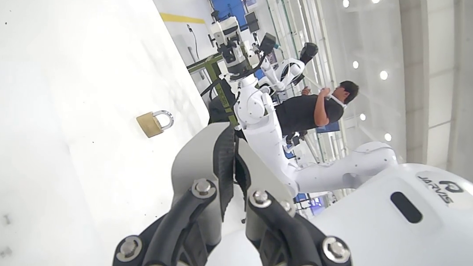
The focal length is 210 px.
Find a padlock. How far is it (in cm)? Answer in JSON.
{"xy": [147, 122], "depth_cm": 39.0}
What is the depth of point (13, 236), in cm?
16.6
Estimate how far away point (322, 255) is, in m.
0.071
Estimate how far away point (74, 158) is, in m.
0.249
